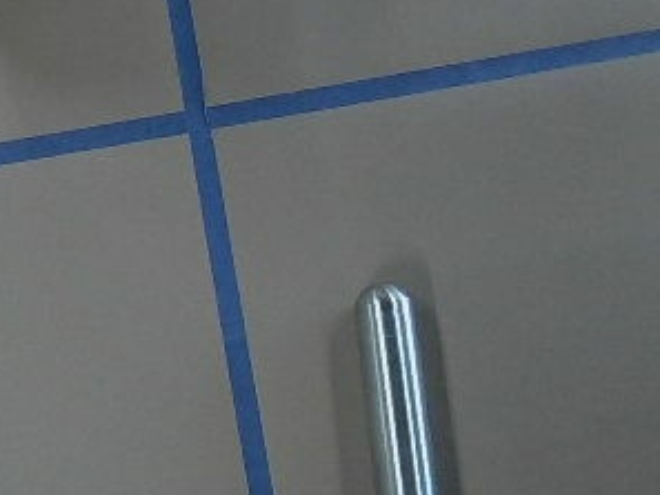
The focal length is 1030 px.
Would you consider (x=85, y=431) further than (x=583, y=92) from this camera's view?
No

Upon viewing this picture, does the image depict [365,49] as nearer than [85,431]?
No

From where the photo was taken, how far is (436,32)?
44.7 cm

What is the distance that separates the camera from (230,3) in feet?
1.446

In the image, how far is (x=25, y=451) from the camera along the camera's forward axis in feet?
1.357

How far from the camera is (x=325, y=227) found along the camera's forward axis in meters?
0.434

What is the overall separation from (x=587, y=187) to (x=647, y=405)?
0.302ft

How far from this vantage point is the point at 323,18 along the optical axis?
44.3cm

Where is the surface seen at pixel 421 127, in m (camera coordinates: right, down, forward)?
(0.037, -0.050, 0.442)

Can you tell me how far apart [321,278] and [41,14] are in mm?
164

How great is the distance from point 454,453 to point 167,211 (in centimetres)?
15.4

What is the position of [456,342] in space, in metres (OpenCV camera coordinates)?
(0.051, 0.039, 0.434)

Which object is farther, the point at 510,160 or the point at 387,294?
the point at 510,160

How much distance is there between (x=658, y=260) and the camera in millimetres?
445

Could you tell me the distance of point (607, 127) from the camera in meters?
0.449

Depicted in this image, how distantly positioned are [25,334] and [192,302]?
0.071m

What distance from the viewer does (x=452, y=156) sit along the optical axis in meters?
0.442

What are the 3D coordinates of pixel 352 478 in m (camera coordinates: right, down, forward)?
(0.009, 0.095, 0.425)

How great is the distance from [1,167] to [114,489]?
14.3 centimetres

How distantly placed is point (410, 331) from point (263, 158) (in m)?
0.094

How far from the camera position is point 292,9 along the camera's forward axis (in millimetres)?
443
